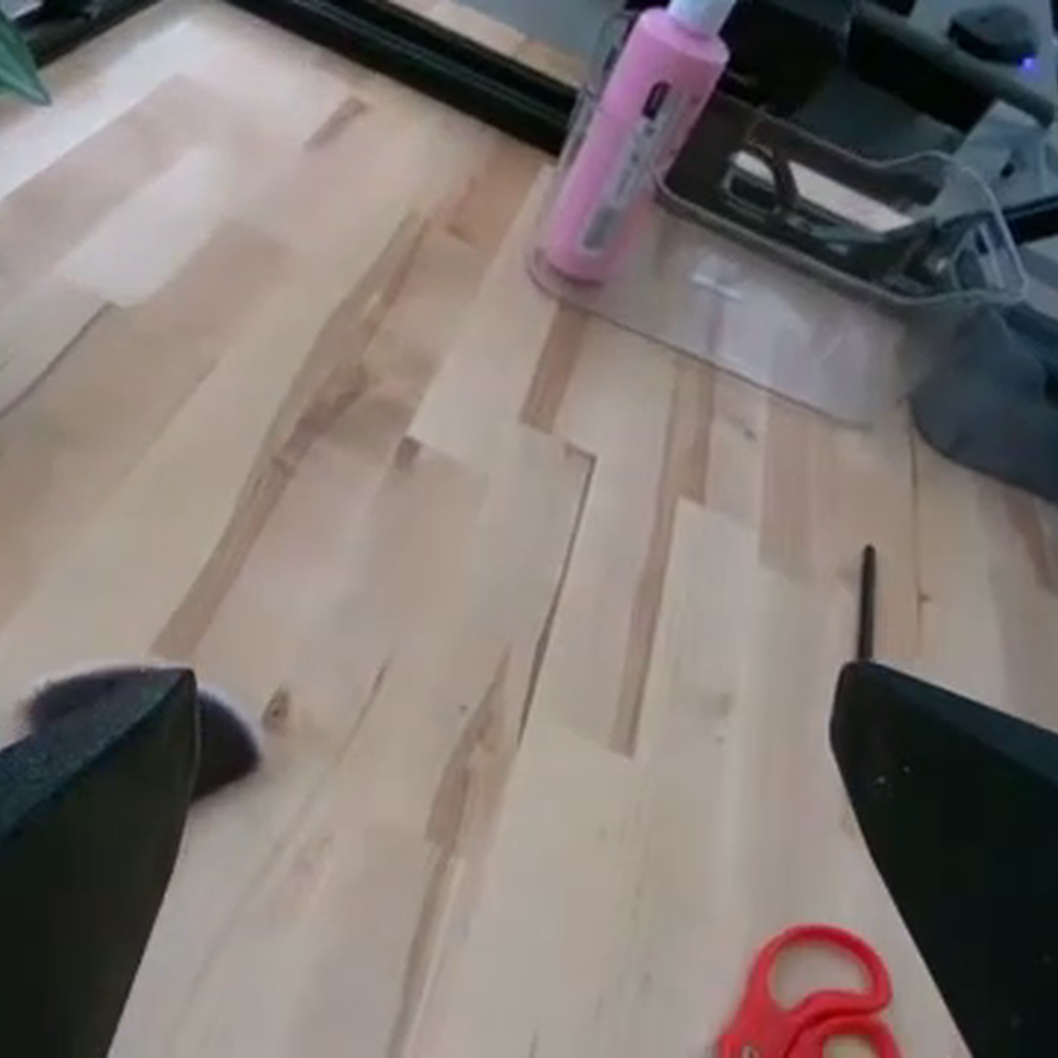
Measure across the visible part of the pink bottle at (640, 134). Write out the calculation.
True size ≈ 4.5 cm
Endpoints: (595, 110), (673, 151)
Apparent size = sqrt((673 - 595)^2 + (151 - 110)^2) = 88 px
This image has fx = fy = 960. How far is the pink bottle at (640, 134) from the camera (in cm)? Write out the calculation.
Distance = focal length * true size / apparent size = 960 * 4.5 / 88 = 49.1 cm
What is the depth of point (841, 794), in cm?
37.6
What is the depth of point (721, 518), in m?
0.460
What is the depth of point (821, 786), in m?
0.376
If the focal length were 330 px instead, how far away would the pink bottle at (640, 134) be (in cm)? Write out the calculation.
Distance = focal length * true size / apparent size = 330 * 4.5 / 88 = 16.9 cm
